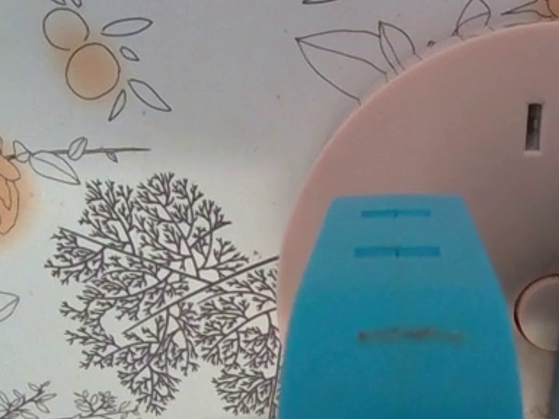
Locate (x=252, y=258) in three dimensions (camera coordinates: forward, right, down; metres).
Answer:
(0.147, -0.005, 0.011)

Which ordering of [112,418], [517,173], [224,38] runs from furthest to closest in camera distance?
[112,418] > [224,38] > [517,173]

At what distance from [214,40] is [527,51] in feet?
0.210

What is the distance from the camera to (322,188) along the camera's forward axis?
0.425 feet

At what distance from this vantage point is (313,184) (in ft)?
0.429

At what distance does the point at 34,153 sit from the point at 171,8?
1.82 inches

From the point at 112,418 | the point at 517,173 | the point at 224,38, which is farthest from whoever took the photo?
the point at 112,418

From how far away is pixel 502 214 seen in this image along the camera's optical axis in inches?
4.58

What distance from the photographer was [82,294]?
6.26 inches

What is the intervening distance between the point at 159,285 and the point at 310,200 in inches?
1.76

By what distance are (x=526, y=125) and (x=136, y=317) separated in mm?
100

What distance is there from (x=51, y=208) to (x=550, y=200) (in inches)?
4.34

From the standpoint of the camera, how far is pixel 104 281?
0.157m

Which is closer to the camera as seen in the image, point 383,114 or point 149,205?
point 383,114

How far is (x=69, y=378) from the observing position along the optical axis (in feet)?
0.547

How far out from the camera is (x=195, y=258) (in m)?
0.150

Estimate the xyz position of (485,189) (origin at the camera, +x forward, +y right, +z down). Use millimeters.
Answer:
(116, 39, -4)

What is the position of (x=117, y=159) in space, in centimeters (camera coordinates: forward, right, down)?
(14.7, -3.5, -1.1)

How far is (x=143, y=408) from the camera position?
0.164 meters

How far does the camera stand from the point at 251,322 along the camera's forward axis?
0.496ft

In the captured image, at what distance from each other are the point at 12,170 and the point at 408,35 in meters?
0.094

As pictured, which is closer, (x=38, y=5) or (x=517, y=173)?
(x=517, y=173)

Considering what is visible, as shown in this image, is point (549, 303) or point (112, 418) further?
point (112, 418)
